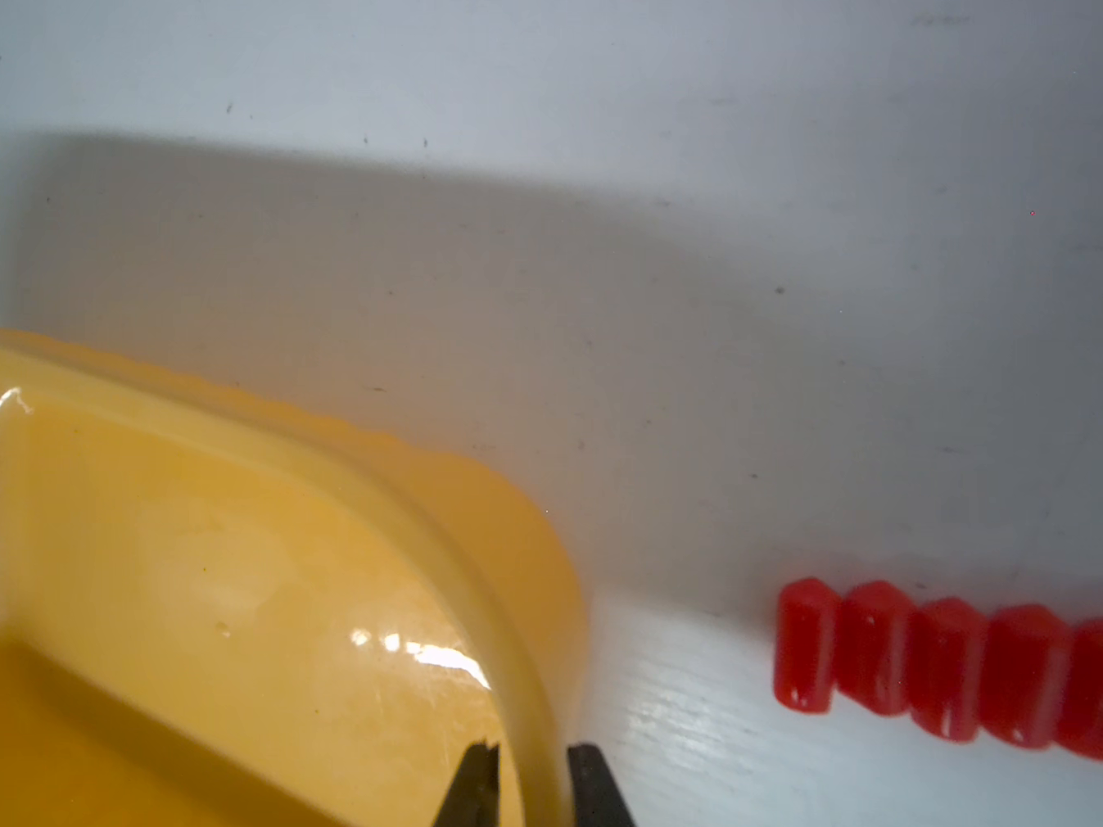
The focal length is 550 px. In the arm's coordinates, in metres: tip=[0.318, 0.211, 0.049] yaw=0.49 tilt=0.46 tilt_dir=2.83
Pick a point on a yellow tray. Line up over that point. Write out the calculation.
Yellow tray: pixel (135, 630)
Going straight down, the gripper lands at: (576, 662)
Gap right in the image ≈ -0.152 m
Gap up in the image ≈ -0.014 m (as if seen from straight overhead; perspective puts the point's pixel above the landing spot)
Image right, in the arm's axes = (cos(yaw), sin(yaw)) = (cos(0.49), sin(0.49)) = (0.882, 0.471)
Image up, in the arm's axes = (-sin(yaw), cos(yaw)) = (-0.471, 0.882)
Move = gap right · image right + gap up · image up = -0.152 · (0.882, 0.471) + (-0.014) · (-0.471, 0.882) = (-0.127, -0.084) m
New position = tip + move = (0.318, 0.211) + (-0.127, -0.084) = (0.191, 0.127) m
Distance to move = √((-0.127)² + (-0.084)²) = 0.152 m
Lined up before moving (within 0.02 m)? 0.152 ≥ 0.02, so no
